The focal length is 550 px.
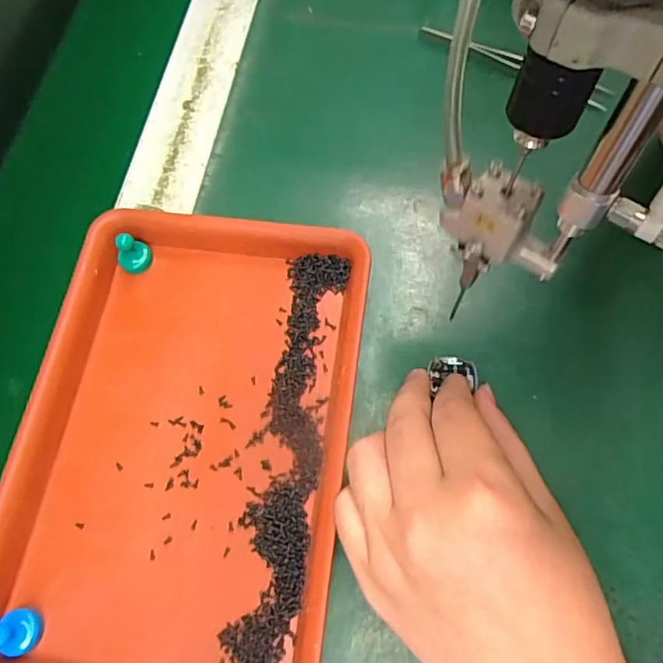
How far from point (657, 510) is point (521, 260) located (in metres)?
0.14

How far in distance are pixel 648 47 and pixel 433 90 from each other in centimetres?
24.1

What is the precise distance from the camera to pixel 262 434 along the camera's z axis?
276mm

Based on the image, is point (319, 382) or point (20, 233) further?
point (20, 233)

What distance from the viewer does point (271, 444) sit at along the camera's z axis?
0.27 meters

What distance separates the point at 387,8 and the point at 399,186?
0.509 feet

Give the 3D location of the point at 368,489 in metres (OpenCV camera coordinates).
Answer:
(0.015, 0.064, 0.224)

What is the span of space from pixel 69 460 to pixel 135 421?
36 millimetres

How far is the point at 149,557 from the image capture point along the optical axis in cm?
25.7

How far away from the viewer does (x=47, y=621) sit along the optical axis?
0.25m

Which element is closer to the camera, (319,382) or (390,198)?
(319,382)

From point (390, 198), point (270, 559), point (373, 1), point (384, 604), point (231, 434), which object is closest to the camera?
point (384, 604)

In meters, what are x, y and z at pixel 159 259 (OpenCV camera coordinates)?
(-0.099, -0.042, 0.318)

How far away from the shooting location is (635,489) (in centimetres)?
25.7

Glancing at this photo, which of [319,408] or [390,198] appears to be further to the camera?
[390,198]

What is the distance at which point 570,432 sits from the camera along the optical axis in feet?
0.89

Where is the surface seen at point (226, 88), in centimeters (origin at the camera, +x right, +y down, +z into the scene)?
(-7.1, -16.5, 37.3)

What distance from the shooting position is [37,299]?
451 millimetres

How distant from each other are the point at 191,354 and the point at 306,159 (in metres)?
0.14

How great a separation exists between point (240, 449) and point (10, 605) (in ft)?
0.40

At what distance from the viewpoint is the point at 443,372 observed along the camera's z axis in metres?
0.28

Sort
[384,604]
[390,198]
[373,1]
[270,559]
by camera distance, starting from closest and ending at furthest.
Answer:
[384,604]
[270,559]
[390,198]
[373,1]

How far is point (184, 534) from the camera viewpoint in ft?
0.85
